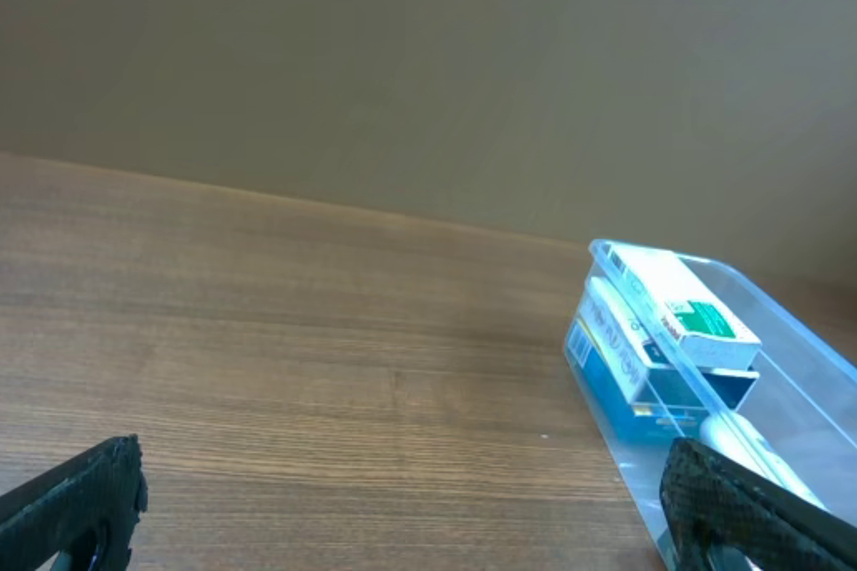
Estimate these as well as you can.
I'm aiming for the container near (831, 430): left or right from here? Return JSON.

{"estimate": "right"}

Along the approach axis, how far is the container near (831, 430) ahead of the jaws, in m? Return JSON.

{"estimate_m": 0.186}

